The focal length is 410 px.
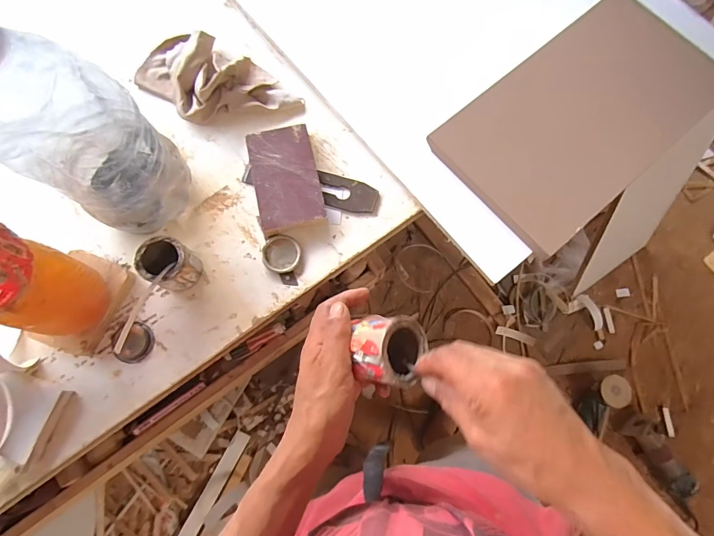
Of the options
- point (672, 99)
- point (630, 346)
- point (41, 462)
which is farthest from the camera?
point (630, 346)

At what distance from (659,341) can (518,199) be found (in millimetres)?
1104

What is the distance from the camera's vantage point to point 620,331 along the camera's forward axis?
1.28 m

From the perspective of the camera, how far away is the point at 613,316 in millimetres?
1291

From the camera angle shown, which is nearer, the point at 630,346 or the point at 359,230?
the point at 359,230

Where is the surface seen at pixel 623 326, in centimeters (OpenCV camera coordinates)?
(83.6, 18.4, 128.5)

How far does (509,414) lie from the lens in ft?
0.79

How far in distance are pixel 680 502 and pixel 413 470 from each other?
3.666ft

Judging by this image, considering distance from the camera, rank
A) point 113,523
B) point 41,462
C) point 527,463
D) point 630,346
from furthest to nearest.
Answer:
1. point 630,346
2. point 113,523
3. point 41,462
4. point 527,463

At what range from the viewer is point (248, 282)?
49.0 cm

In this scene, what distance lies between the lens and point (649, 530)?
22.0 centimetres

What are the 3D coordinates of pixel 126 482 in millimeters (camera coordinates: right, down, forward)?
(-647, 601, 1127)

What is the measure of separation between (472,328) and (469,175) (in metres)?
0.84

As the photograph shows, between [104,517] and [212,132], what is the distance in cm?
110.4

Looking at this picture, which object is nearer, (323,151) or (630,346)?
(323,151)

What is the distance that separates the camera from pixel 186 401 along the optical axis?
2.117 feet

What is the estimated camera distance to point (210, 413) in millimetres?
1103

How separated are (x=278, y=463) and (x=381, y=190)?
0.34 m

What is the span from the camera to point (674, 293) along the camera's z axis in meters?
1.30

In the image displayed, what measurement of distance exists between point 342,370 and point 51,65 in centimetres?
36.8

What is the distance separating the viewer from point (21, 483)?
42.3 centimetres

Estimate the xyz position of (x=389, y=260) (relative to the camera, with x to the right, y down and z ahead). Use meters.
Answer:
(0.100, -0.023, 1.257)

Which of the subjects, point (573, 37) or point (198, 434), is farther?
point (198, 434)
